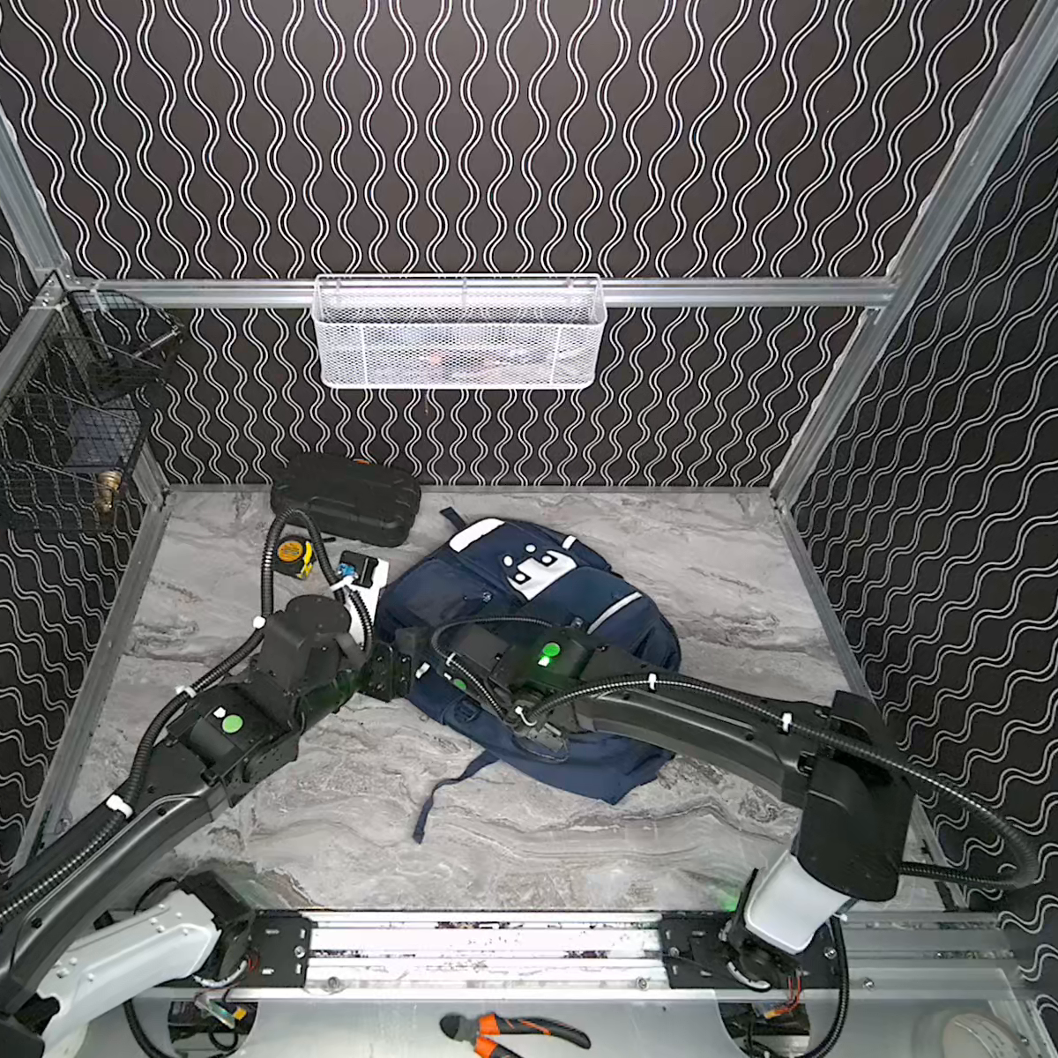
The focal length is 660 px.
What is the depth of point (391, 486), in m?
1.139
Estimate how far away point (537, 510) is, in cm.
120.0
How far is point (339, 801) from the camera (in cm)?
87.3
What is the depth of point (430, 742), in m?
0.926
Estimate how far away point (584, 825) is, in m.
0.853
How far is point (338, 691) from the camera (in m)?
0.607
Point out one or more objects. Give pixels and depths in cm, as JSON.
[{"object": "black zippered case", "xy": [376, 502], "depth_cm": 112.6}]
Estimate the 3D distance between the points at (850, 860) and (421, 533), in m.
0.811
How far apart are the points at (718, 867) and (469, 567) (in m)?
0.513
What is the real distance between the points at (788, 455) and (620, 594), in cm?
53.9
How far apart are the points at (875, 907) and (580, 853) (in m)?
0.354
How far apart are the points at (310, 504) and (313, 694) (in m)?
0.615
